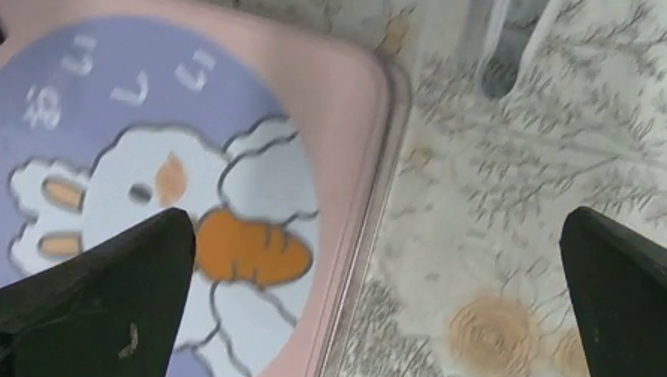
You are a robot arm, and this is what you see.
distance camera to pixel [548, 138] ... 27.4cm
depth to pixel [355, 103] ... 23.4cm
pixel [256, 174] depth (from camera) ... 24.7cm
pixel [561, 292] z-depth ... 28.1cm
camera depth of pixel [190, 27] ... 24.7cm
